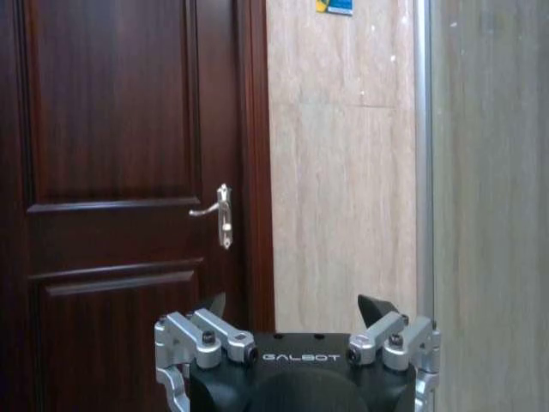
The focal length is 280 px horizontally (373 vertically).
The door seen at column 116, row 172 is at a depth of eight hundred twenty-six millimetres.
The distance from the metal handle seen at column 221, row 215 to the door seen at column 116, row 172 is three hundred twenty-two millimetres.
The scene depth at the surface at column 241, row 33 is eight hundred twenty-four millimetres.
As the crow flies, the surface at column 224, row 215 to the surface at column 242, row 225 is sixty-one millimetres.
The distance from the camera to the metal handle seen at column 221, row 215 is eight hundred eighty-nine millimetres.
